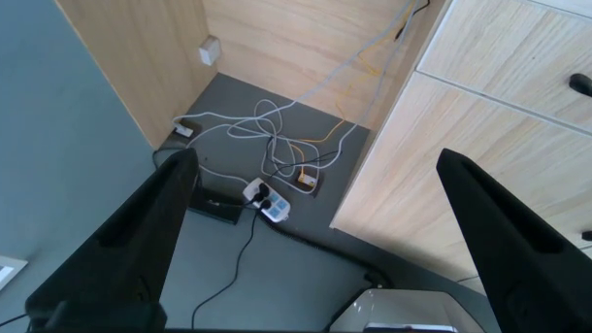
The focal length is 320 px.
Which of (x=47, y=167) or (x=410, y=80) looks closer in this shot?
(x=410, y=80)

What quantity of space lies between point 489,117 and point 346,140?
70.6 centimetres

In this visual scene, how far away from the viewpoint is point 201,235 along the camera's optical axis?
98.1 centimetres

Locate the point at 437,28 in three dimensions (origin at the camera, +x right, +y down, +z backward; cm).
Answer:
(16.0, -15.6, -36.6)

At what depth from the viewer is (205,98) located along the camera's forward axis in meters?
1.182

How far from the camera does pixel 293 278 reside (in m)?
0.943

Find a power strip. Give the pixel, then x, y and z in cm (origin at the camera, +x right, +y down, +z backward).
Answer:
(273,199), at (-7.1, 10.5, -102.2)

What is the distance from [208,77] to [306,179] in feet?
1.726

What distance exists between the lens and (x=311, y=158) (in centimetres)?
110.1

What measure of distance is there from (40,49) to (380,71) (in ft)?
4.750

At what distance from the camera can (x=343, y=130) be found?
1.153 meters

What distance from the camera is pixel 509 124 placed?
430 mm

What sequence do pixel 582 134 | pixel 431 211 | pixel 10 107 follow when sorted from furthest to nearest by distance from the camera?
pixel 10 107 > pixel 431 211 > pixel 582 134

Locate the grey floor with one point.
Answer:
[74, 156]

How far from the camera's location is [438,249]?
816mm

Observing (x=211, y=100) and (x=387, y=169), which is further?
(x=211, y=100)

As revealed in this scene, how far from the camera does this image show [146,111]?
96.9cm

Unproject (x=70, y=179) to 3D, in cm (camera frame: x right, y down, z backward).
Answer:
(-72.3, 4.1, -103.6)

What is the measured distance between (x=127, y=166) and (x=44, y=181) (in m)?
0.256
